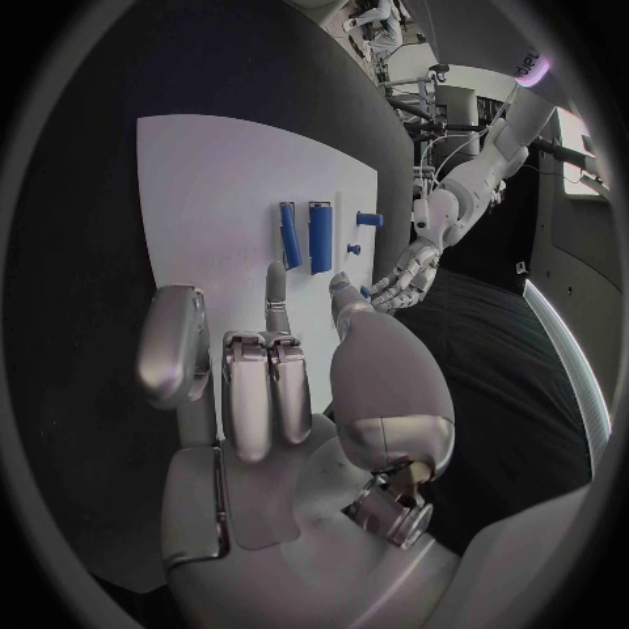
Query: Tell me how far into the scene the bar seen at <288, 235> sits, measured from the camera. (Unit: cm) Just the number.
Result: 16.3
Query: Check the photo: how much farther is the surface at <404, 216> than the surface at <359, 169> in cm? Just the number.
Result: 26.6
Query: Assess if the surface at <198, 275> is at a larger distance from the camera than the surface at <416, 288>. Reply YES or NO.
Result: NO
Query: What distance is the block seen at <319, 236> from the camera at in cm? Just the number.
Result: 18.3
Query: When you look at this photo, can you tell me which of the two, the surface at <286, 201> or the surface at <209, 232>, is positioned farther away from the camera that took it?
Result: surface at <286, 201>
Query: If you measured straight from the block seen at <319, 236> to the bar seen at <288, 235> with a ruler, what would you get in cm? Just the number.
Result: 3.6
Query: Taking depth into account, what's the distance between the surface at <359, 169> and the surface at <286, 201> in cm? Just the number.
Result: 17.7
